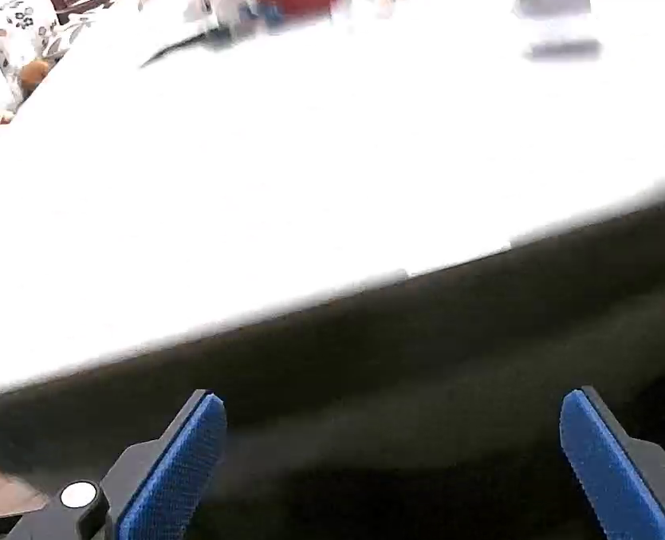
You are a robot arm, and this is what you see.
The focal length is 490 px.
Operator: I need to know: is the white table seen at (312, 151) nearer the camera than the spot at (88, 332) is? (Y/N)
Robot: N
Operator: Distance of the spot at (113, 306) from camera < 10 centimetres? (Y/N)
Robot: N
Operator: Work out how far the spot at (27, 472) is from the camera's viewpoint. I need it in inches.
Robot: approx. 6.5 inches
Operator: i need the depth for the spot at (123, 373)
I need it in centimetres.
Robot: approx. 14.1 centimetres
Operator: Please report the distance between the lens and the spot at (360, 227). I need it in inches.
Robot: approx. 6.1 inches
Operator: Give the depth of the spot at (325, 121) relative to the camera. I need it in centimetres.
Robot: approx. 20.5 centimetres
